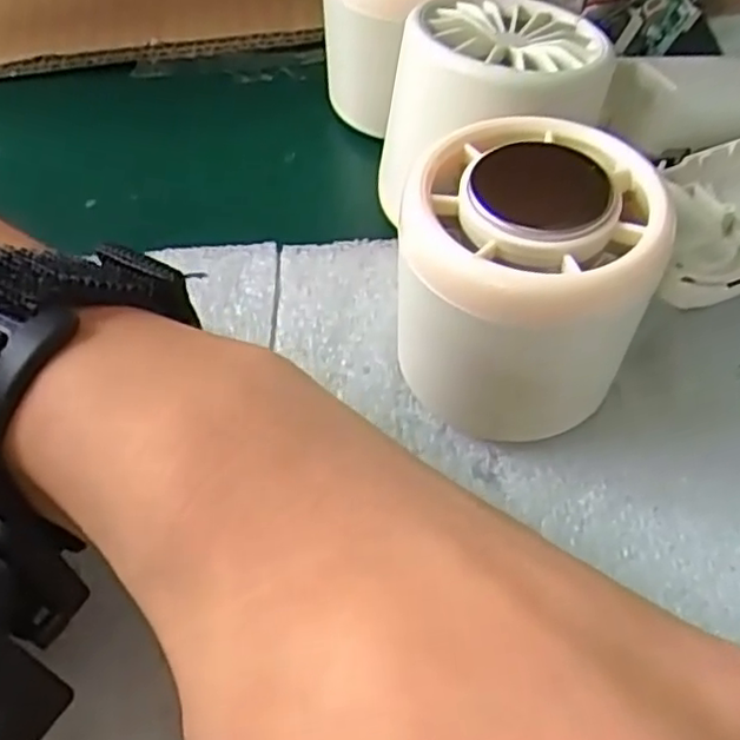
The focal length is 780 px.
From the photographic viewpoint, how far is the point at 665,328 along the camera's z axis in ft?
0.676

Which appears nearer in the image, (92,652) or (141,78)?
(92,652)

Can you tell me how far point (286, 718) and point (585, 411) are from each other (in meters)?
0.115

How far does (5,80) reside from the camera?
28.5cm

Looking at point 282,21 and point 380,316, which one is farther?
point 282,21

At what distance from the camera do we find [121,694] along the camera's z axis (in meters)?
0.164

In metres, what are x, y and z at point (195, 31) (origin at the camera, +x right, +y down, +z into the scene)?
(-0.063, -0.121, 0.280)

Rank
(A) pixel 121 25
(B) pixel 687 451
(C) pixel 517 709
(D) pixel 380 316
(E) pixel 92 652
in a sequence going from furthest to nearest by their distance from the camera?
(A) pixel 121 25, (D) pixel 380 316, (B) pixel 687 451, (E) pixel 92 652, (C) pixel 517 709

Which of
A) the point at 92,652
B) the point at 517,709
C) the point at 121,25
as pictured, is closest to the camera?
the point at 517,709

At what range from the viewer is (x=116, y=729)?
0.161 m

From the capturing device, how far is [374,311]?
212 millimetres

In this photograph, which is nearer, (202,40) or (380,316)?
(380,316)

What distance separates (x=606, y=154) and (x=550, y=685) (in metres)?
0.118

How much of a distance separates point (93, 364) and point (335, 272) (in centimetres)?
10.3

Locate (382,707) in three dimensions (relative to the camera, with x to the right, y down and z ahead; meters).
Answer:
(0.001, 0.040, 0.092)

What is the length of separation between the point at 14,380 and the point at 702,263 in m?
0.148

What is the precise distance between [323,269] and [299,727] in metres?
0.147

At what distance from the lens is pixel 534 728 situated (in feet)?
0.297

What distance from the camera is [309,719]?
0.313 feet

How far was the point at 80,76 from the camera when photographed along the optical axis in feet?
0.936

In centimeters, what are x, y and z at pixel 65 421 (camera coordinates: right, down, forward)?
(-4.8, 0.8, 12.3)

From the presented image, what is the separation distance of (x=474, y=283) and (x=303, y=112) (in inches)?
6.23

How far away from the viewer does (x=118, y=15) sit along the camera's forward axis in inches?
11.05
